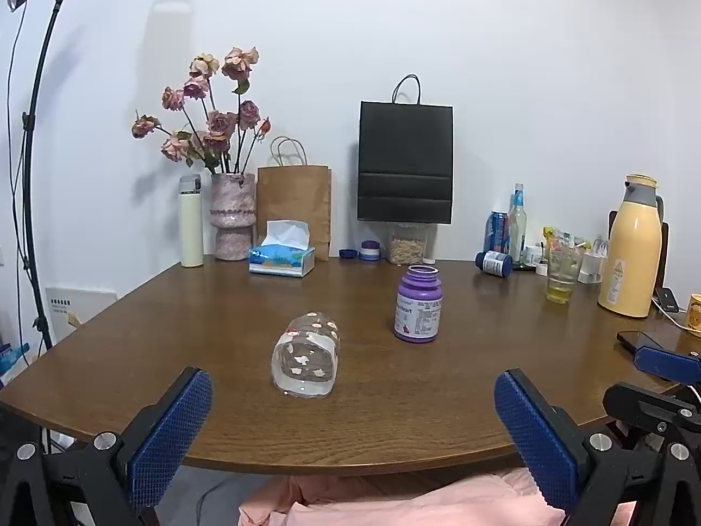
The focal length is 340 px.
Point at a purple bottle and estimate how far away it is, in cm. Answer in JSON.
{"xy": [417, 304], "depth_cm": 44.4}
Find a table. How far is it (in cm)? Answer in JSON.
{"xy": [408, 416], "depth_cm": 30.1}
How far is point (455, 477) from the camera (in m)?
0.30
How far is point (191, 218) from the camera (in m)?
0.78
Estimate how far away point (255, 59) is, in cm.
61.6
